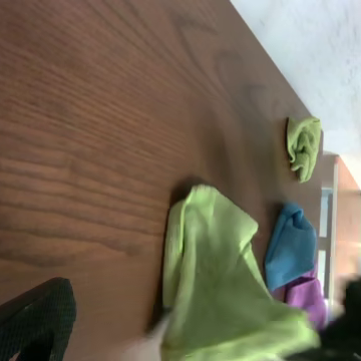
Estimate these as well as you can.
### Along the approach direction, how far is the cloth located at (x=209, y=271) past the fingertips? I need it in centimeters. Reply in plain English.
It's 21.0 cm.

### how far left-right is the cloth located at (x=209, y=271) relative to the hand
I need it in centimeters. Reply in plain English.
Something like 1.2 cm left.

